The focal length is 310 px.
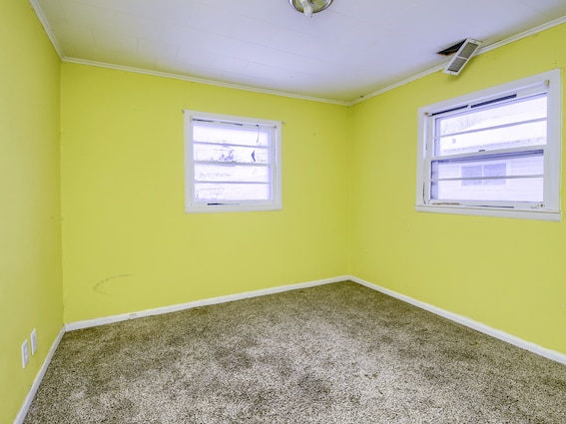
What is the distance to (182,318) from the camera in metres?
2.94

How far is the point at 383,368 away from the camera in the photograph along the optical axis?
2088mm

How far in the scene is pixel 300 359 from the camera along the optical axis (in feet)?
7.29

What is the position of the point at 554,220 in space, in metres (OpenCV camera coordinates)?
(1.94, 0.06, 2.16)

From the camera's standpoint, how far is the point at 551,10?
6.50ft

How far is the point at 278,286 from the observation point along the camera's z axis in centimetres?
372

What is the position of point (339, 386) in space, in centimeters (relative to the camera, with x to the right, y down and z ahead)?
(36, 109, 190)

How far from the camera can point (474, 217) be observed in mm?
2667

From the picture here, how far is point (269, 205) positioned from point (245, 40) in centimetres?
177

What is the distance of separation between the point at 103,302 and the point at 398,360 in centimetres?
259

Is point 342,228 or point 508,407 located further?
point 342,228

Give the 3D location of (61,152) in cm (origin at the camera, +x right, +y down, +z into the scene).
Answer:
(-190, -51, 264)

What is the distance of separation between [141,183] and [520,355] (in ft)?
11.4

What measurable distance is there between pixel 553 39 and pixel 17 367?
153 inches

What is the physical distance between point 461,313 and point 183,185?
2940 mm

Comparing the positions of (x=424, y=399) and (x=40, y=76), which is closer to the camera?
(x=424, y=399)

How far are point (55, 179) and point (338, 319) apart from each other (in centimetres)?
274

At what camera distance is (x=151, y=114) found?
9.77 feet

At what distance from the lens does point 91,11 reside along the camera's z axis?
2025 mm

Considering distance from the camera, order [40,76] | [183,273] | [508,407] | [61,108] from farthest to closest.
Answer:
[183,273] → [61,108] → [40,76] → [508,407]

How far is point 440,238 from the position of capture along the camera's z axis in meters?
2.96

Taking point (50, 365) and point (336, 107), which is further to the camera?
point (336, 107)

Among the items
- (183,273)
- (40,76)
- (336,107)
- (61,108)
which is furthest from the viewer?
(336,107)
